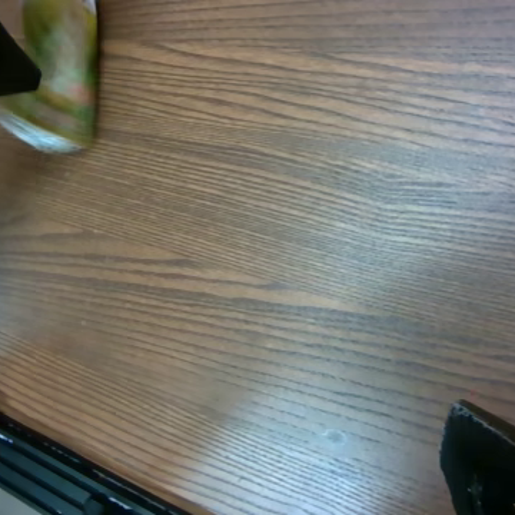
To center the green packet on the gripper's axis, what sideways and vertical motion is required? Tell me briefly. Roughly 13.5 centimetres left and 2.0 centimetres up.
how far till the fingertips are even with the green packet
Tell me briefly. Roughly 30.3 centimetres.
